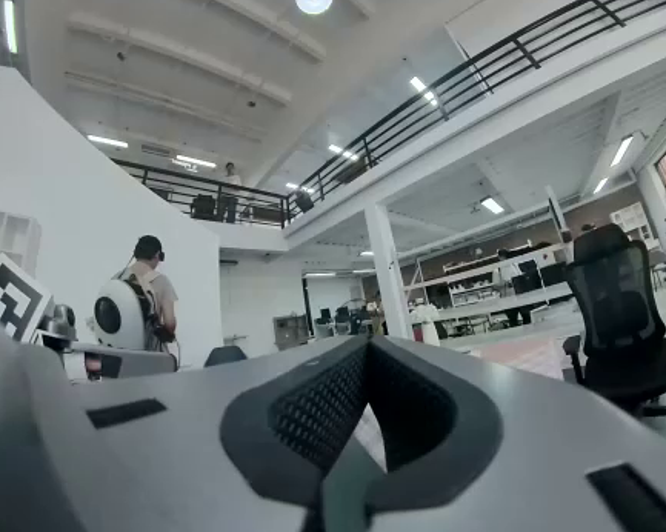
> distance from camera to the surface at <397, 31>? [metres]
2.66 m
> Which sits in front relative to the camera, the surface at <300, 29> or the surface at <571, 268>?
the surface at <571, 268>
> From this vantage point, how far off is the surface at <440, 243>? [metres]
2.50 m
> What's the distance to the surface at <329, 89> from the camera position? [metres]
4.08 m
> Give me the range from the camera to the surface at <563, 163>. [metres]
2.46 m
